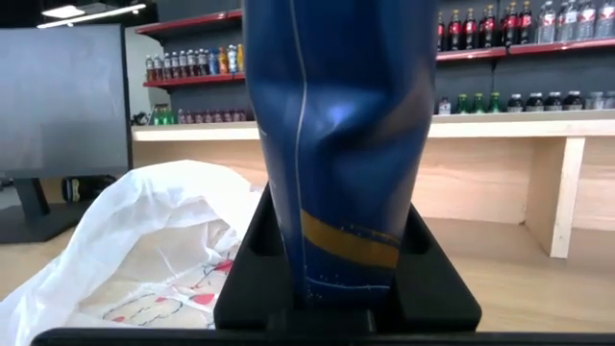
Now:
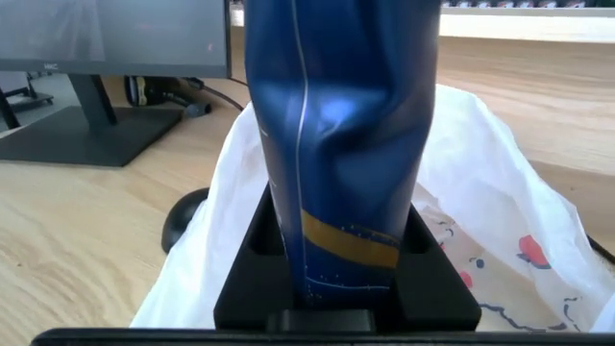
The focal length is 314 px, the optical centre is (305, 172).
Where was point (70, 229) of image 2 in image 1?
out of view
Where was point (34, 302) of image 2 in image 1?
out of view
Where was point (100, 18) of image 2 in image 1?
[42, 141]
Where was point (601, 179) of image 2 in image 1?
hidden
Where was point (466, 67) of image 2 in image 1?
hidden
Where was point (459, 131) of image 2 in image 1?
[229, 187]
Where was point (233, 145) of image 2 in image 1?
[95, 203]
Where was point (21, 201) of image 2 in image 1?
out of view
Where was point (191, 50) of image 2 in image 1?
[103, 157]
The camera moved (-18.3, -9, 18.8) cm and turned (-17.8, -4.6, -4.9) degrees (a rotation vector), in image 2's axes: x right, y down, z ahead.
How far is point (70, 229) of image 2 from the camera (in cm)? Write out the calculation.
In image 1: out of view, so can't triangulate
Depth: about 31.1 cm
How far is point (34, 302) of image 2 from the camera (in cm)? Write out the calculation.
In image 1: out of view, so can't triangulate
Depth: about 24.2 cm
